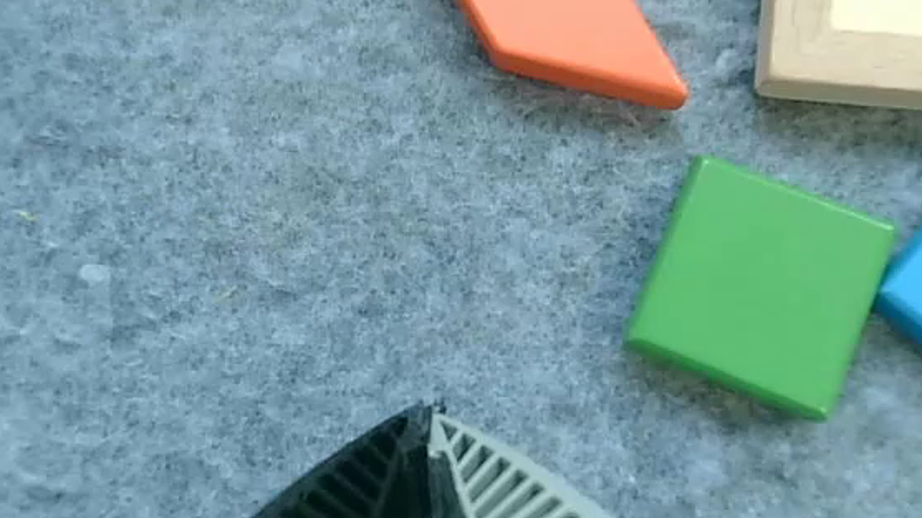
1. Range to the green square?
Roughly 12.4 cm from the viewpoint.
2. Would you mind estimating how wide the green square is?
That'd be about 3.5 cm.
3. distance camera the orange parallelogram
That's 13.1 cm.
